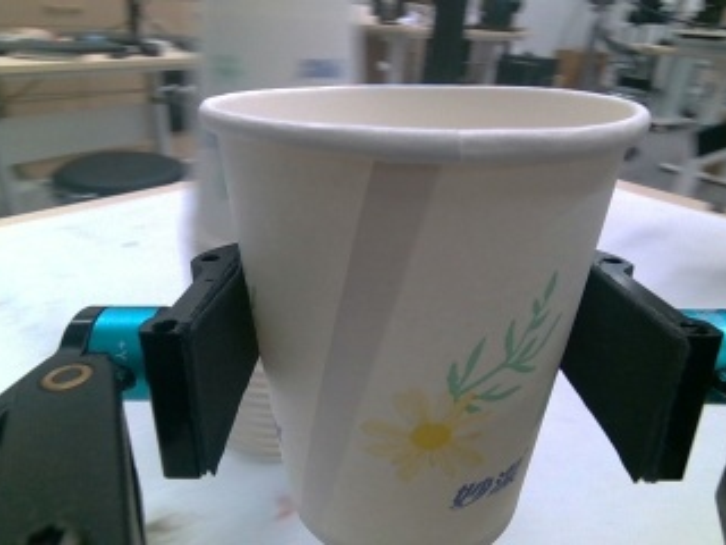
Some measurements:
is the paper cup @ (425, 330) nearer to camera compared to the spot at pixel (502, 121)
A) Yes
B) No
A)

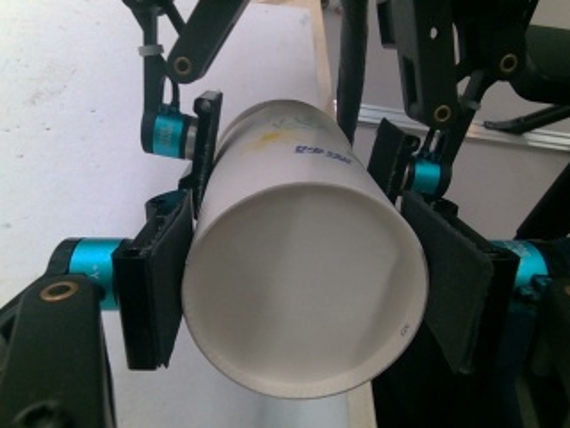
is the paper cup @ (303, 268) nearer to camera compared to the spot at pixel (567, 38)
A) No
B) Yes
B)

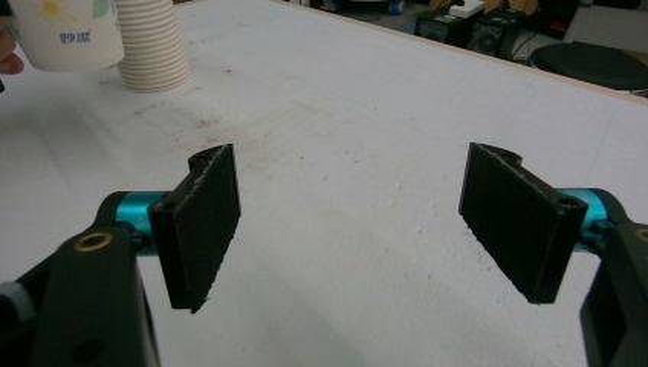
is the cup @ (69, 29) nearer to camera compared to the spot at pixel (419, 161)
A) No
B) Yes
B)

